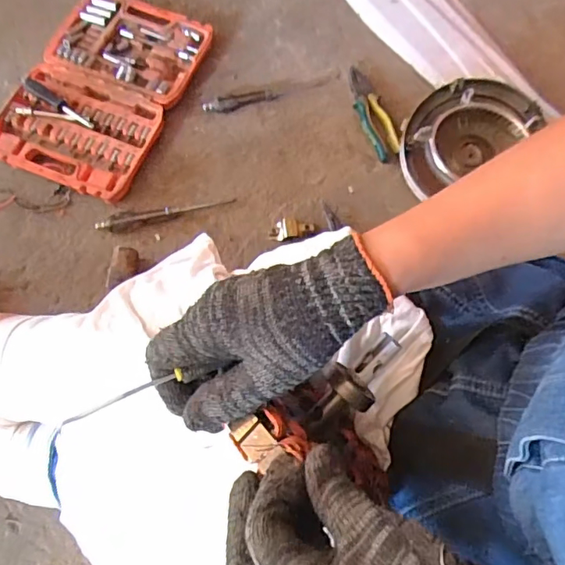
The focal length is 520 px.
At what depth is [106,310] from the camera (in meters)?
0.456

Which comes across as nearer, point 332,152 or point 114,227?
point 114,227

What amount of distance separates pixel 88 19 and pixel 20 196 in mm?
333

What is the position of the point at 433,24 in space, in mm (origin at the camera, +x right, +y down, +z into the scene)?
(277, -473, 966)

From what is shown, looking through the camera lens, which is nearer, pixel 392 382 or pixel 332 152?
pixel 392 382

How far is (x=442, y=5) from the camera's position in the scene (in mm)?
990

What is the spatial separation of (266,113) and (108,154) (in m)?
0.268

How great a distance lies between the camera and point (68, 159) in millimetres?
809

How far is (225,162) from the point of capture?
84.9cm

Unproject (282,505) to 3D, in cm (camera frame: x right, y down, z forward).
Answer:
(0.0, 11.9, 27.5)

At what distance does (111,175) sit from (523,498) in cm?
72.6

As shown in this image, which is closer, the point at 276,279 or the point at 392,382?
the point at 276,279

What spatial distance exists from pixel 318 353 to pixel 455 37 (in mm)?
881

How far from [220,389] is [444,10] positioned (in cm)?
95.3

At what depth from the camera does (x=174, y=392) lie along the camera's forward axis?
12.55 inches

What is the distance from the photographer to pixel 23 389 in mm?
494

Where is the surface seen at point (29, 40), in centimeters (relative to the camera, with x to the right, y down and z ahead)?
(-43.3, -41.3, 89.4)

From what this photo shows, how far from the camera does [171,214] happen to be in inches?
31.21

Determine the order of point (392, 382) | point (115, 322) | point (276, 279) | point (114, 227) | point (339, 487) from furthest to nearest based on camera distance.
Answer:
point (114, 227), point (115, 322), point (392, 382), point (276, 279), point (339, 487)

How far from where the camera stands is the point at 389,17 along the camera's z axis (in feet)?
3.166

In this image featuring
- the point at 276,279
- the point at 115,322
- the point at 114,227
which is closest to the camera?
the point at 276,279

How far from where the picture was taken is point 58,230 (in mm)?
782

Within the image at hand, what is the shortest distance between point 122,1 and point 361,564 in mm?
963
